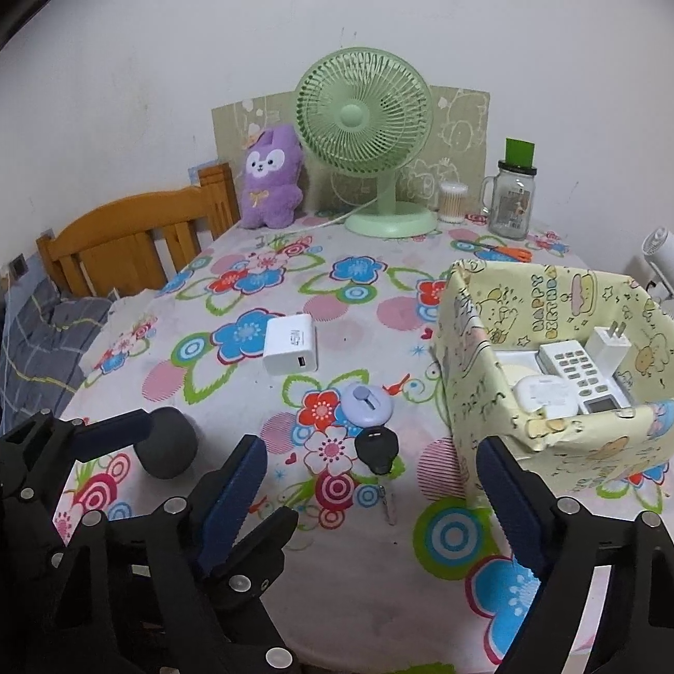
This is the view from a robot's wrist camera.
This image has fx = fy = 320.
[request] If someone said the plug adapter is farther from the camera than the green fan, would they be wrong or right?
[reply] wrong
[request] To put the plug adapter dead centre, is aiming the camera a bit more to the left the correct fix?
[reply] no
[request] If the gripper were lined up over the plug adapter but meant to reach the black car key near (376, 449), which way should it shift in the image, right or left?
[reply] left
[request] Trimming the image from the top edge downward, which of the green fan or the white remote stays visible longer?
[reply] the white remote
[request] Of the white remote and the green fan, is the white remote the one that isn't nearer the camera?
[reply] no
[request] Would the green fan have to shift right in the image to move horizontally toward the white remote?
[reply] yes
